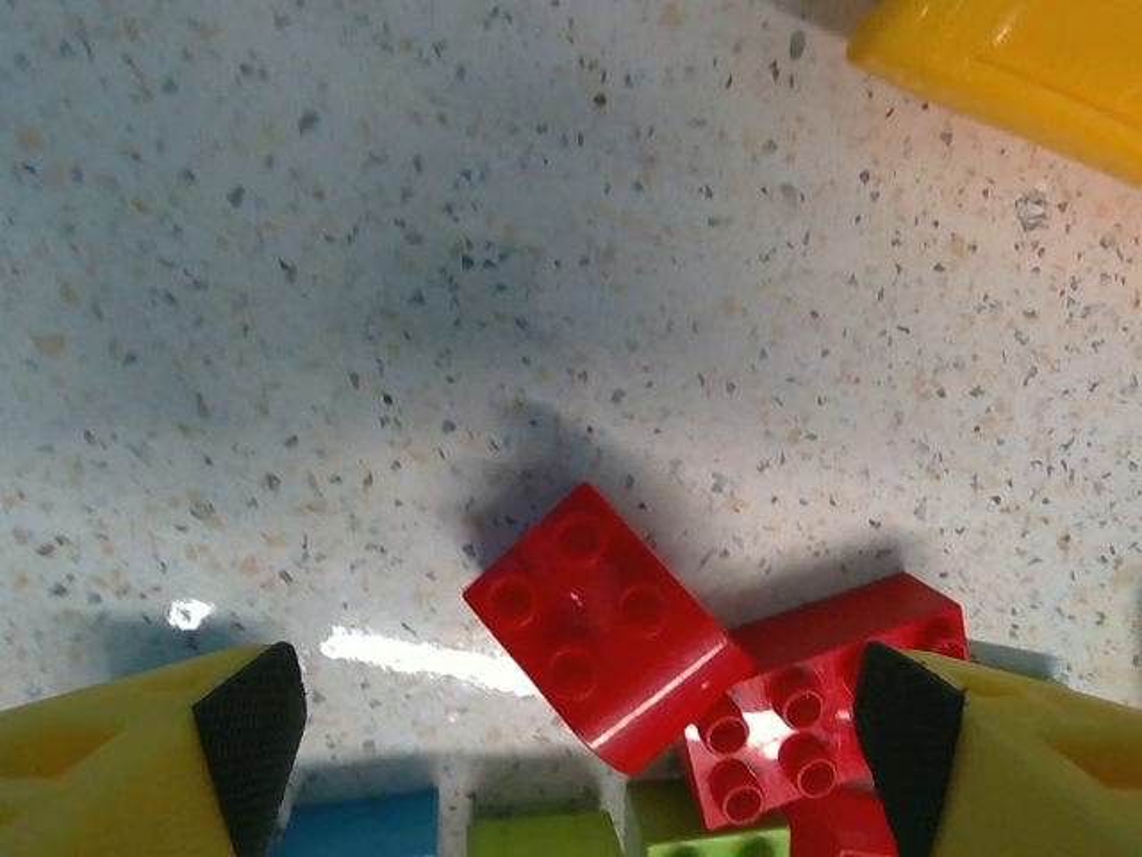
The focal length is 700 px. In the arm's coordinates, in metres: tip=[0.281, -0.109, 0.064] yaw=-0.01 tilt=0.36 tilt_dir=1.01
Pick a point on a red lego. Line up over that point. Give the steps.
Red lego: pixel (598, 625)
Where the gripper would land: (546, 591)
Gap right in the image: about 0.009 m
Gap up in the image: about -0.006 m
Image right, in the arm's axes = (cos(yaw), sin(yaw)) = (cos(-0.01), sin(-0.01)) = (1.000, -0.010)
Image up, in the arm's axes = (-sin(yaw), cos(yaw)) = (0.010, 1.000)
Move = gap right * image right + gap up * image up = 0.009 * (1.000, -0.010) + (-0.006) * (0.010, 1.000) = (0.009, -0.006) m
Goal = tip + move = (0.281, -0.109) + (0.009, -0.006) = (0.290, -0.115) m
Length of the move = sqrt(0.009^2 + (-0.006)^2) = 0.011 m
Lined up before moving (within 0.02 m)? 0.011 < 0.02, so yes
